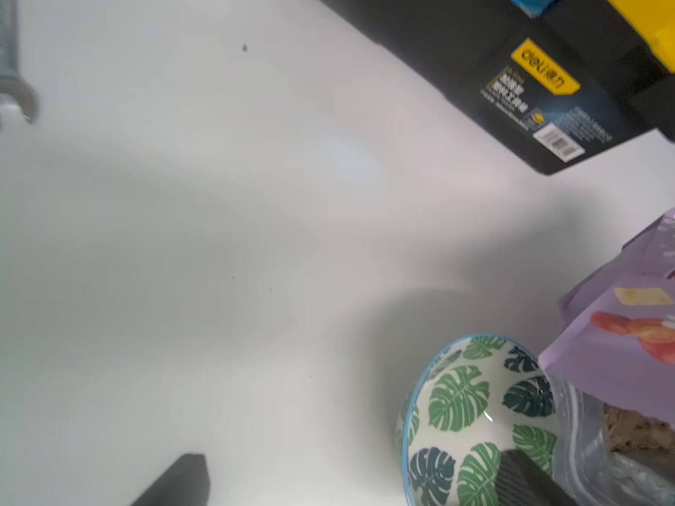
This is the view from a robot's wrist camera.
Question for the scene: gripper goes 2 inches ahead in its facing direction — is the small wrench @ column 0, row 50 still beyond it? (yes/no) Yes
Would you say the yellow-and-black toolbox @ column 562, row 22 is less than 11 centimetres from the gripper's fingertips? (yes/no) No
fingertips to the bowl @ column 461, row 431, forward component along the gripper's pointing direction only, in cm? 10.6 centimetres
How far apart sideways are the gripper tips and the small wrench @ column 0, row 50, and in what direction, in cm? 18.2 centimetres to the left
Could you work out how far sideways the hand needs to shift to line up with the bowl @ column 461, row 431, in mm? 74 millimetres to the right
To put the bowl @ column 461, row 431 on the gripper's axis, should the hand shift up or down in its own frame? Down
